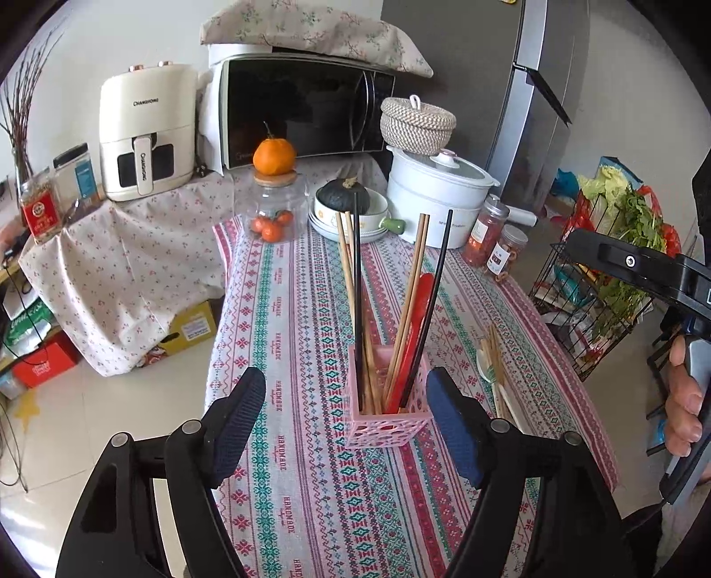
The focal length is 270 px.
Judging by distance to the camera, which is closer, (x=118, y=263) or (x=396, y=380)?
(x=396, y=380)

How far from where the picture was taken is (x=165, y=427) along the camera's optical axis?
504 mm

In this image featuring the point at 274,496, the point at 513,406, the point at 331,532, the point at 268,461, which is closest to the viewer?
the point at 331,532

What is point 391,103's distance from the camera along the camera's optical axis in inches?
18.17

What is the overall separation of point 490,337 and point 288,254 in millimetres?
392

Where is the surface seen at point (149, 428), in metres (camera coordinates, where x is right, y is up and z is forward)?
(-0.487, -0.317, 0.486)

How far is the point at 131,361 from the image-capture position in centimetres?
50.8

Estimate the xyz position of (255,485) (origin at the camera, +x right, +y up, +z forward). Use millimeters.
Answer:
(-95, -191, 223)

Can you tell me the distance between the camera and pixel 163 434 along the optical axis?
49.2 cm

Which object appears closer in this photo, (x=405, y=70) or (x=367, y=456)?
(x=367, y=456)

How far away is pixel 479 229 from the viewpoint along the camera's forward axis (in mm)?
513

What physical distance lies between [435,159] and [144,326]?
0.755 m

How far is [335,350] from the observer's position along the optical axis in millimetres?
368

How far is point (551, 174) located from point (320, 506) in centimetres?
158.3

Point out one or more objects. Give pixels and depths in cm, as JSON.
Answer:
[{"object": "desk", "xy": [311, 489], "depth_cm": 23.1}, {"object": "red spoon", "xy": [416, 337], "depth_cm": 25.1}, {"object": "pink holder", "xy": [388, 418], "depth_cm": 20.3}]

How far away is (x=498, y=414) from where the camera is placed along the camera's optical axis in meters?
0.303

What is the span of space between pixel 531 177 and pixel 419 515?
3.522 feet

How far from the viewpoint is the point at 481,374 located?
34.7cm
